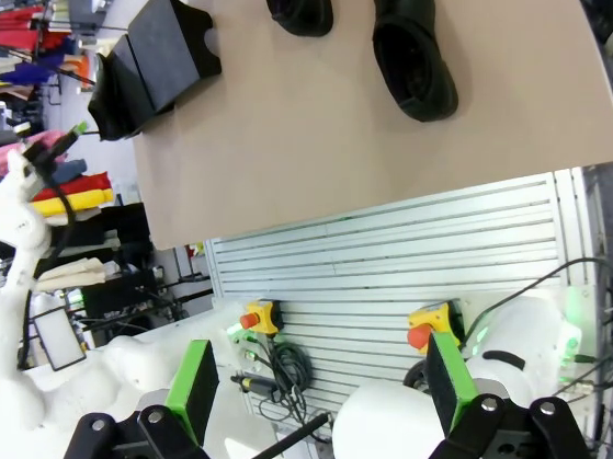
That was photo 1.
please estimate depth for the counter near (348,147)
about 24.5 inches
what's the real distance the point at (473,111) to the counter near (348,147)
about 8.4 inches
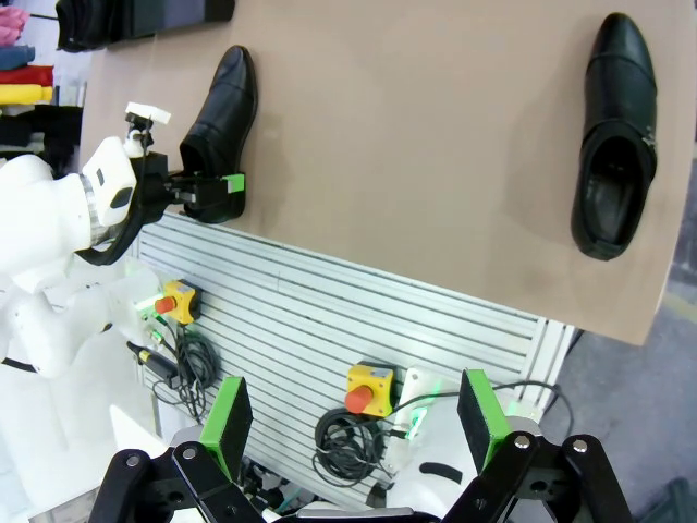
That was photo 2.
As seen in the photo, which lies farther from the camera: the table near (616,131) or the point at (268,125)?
the point at (268,125)
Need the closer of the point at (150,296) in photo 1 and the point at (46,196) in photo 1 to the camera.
the point at (46,196) in photo 1
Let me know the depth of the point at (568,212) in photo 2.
about 15.5 inches
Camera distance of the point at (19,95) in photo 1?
about 164.0 inches
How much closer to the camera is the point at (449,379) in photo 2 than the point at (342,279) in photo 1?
9.1 inches
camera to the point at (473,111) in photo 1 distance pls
about 18.6 inches
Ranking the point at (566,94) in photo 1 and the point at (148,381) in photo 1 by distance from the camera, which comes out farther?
the point at (148,381) in photo 1
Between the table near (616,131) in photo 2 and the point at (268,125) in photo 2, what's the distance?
about 17.9 inches
